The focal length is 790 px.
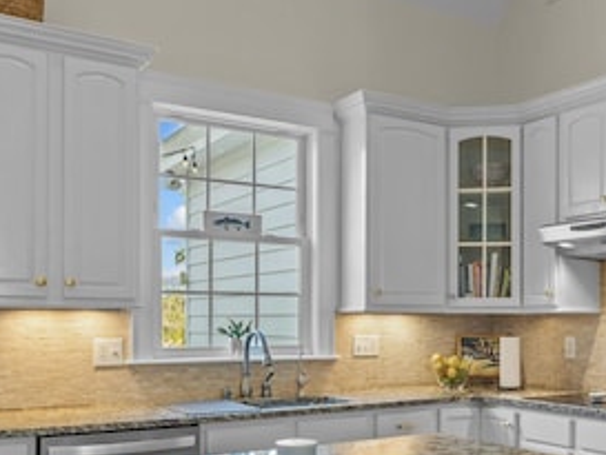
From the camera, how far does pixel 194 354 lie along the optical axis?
13.8 feet

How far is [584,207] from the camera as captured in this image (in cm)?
400

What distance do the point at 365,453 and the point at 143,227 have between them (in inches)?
85.4

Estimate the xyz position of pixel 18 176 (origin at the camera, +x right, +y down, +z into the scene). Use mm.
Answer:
(-1151, -195, 3585)

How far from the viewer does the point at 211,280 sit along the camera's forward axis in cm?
439

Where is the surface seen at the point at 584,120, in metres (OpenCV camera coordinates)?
(1.48, -0.56, 4.06)

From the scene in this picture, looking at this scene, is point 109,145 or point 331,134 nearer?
point 109,145

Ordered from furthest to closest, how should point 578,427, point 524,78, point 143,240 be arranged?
point 524,78, point 143,240, point 578,427

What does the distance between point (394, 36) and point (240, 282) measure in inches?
72.1

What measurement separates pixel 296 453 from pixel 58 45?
2435 mm

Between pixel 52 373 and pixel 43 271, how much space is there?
1.90ft

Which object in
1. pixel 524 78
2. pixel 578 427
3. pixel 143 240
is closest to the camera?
pixel 578 427

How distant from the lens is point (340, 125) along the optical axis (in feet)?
15.4

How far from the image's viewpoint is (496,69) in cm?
536

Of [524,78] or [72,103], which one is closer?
[72,103]

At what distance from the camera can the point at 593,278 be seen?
4.26 meters

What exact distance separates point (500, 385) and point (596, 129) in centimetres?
157

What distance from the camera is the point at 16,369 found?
383 cm

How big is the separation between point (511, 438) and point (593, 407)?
0.58 metres

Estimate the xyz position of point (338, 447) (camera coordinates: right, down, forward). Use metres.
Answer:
(0.11, 0.68, 2.41)

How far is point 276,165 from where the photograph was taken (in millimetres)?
4629

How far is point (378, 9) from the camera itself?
5007 mm

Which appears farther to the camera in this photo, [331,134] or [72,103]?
[331,134]
